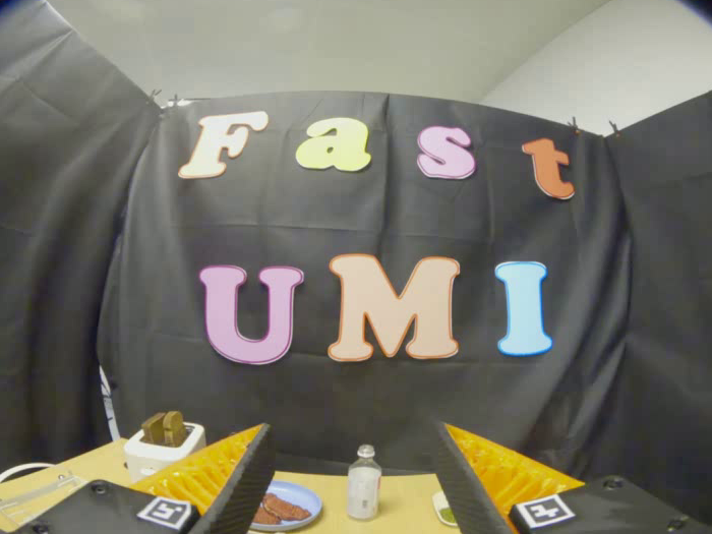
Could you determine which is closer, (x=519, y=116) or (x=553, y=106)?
(x=519, y=116)

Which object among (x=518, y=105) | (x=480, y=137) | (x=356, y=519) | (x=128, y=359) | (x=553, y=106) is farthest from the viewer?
(x=518, y=105)

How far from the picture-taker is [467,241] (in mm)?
906

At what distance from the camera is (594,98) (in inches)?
43.26

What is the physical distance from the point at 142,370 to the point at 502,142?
4.751 feet

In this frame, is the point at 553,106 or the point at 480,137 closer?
the point at 480,137

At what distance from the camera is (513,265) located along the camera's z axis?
0.874m

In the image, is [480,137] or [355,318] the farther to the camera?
[480,137]

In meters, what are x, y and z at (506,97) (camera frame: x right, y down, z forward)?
(1.056, -1.445, 1.936)

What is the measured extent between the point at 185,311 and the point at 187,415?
0.355 m

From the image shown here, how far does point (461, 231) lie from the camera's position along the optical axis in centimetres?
91.4

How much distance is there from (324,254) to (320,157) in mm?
373

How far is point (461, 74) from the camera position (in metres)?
2.029

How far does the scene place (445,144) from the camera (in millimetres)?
998

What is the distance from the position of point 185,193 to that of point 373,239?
64.3 cm

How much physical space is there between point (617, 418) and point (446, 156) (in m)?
1.121

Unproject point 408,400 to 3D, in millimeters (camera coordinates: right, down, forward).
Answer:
(136, 395, 794)

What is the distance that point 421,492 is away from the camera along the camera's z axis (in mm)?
564

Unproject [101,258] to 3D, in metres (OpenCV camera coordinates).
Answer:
(-0.851, -0.059, 0.877)

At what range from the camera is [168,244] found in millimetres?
928

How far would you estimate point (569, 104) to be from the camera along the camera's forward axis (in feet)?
4.253

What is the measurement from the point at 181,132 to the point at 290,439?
4.137ft

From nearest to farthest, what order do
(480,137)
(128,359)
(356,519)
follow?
1. (356,519)
2. (128,359)
3. (480,137)
